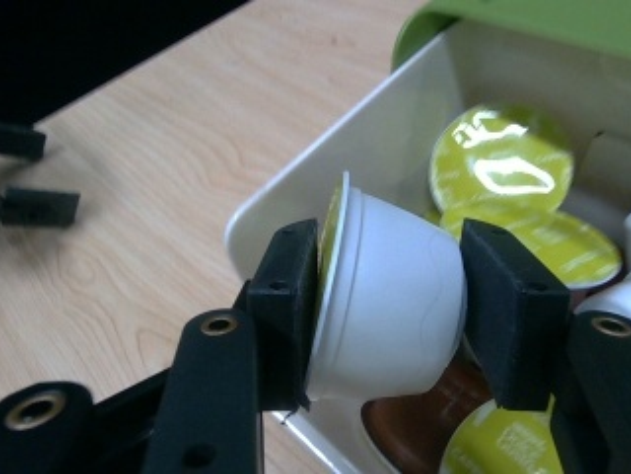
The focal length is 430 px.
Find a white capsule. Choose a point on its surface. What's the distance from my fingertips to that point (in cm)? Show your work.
Where the fingertips would meet: at (380, 261), depth ≈ 11.2 cm
White capsule: at (383, 291), depth ≈ 7.9 cm
Ahead = object depth - fingertip depth = 7.9 - 11.2 = -3.3 cm
Right of the fingertips ≈ -0.2 cm
Down from the fingertips ≈ 0.4 cm
Total distance = sqrt(ahead^2 + right^2 + down^2) = sqrt((-3.3)^2 + (-0.2)^2 + 0.4^2) = 3.3 cm
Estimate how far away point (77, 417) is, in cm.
5.3
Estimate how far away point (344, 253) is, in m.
0.078
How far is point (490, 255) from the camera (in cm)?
8.4
